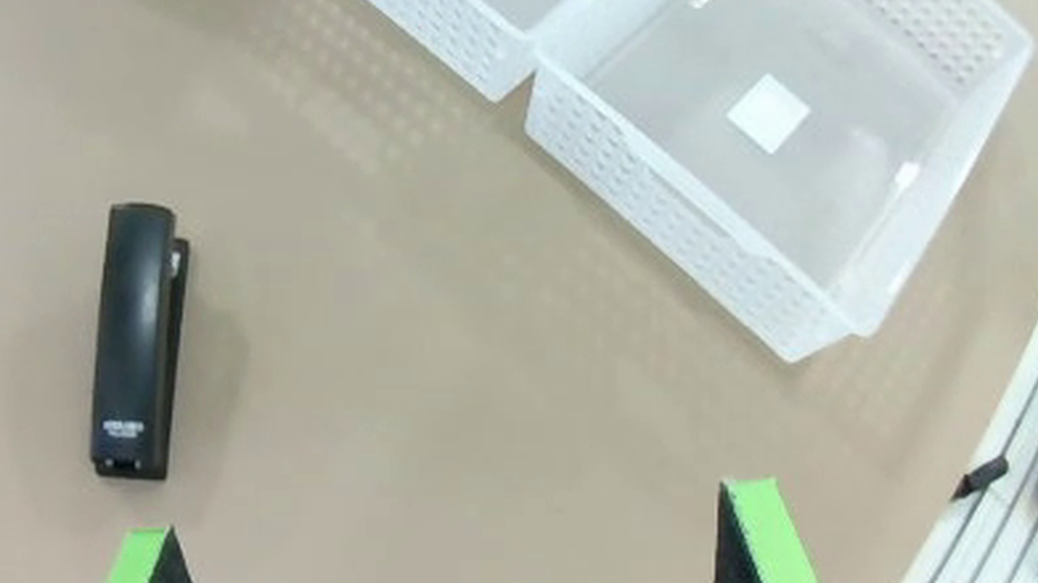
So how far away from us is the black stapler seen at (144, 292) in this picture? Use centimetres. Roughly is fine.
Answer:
40 cm
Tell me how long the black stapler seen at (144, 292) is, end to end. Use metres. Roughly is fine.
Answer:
0.12 m
